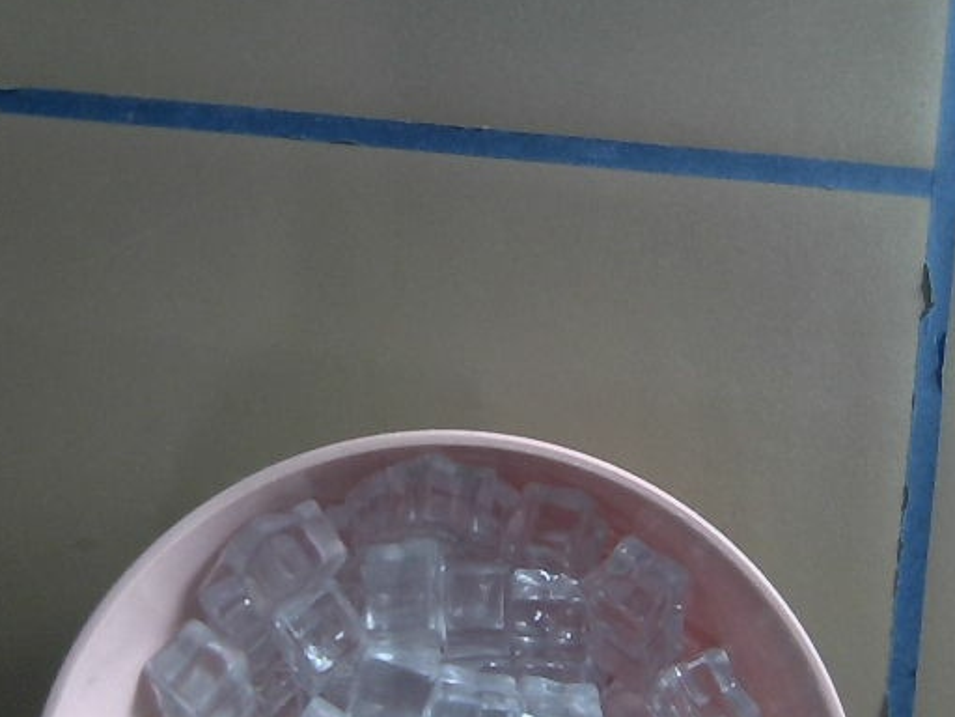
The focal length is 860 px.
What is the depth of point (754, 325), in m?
0.305
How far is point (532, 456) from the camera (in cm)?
21.2
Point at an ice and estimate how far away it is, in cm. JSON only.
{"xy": [636, 590], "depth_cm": 25.0}
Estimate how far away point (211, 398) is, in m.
0.307
